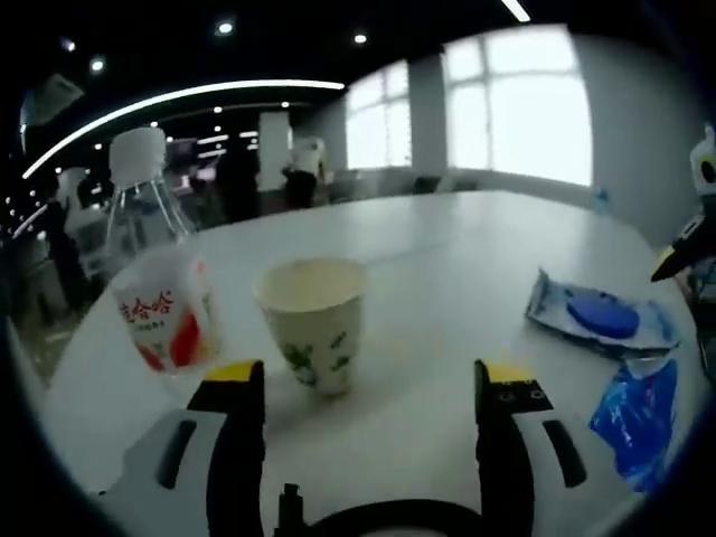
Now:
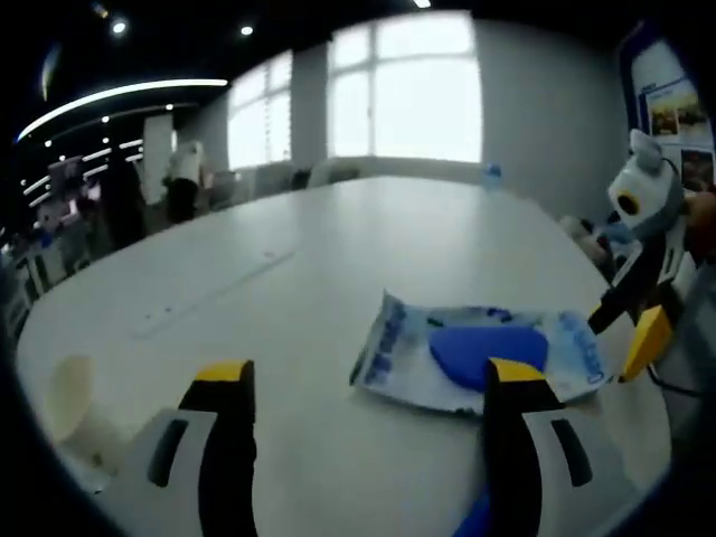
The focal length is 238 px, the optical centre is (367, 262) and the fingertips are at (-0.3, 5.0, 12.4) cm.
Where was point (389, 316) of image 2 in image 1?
[543, 281]
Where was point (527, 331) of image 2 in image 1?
[626, 309]
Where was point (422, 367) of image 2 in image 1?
[564, 315]
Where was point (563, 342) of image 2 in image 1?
[649, 318]
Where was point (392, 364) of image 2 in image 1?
[547, 309]
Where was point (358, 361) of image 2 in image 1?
[529, 303]
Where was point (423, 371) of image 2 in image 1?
[565, 317]
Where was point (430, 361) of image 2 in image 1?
[568, 314]
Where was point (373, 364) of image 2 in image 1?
[538, 306]
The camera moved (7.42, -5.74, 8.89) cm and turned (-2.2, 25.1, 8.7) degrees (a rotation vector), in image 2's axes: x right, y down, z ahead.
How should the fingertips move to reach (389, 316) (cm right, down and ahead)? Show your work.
Same point in image 1: (543, 281)
Lens distortion: large, but it mostly cancels out here
Corrected for the turn = (543, 281) rotated by (2.2, -25.1, -8.7) degrees = (415, 254)
Disparity in y = 254 - 316 = -62 px
Pixels from centre = 254 - 262 = -8 px
Depth = (focal length × move down - pixels from centre × move ahead) / disparity = (238 × (-5.74) - (-8) × 8.89) / (-62) = (-1366.12 - (-71.12)) / (-62) = -1295 / (-62) = 20.9 cm
Right of the camera = (x - centre x) × depth / focal length = (389 - 367) × 20.9 / 238 = 1.9 cm
Down from the camera = (y - centre y) × depth / focal length = (316 - 262) × 20.9 / 238 = 4.7 cm
From the fingertips = (right, down, depth) - fingertips = (1.9, 4.7, 20.9) - (-0.3, 5.0, 12.4) = (2.2, -0.3, 8.5) cm
Would closing now pinch that exact spot? no
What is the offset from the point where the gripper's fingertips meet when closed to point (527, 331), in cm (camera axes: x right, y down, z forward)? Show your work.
Same point in image 1: (626, 309)
Lens distortion: too large to triangulate
Depth by eye ≈ 17.7 cm
Right of the camera ≈ 14.8 cm
Down from the camera ≈ 6.4 cm
From the fingertips = (right, down, depth) - fingertips = (14.8, 6.4, 17.7) - (-0.3, 5.0, 12.4) = (15.1, 1.4, 5.3) cm
Would closing now pinch that exact spot? no
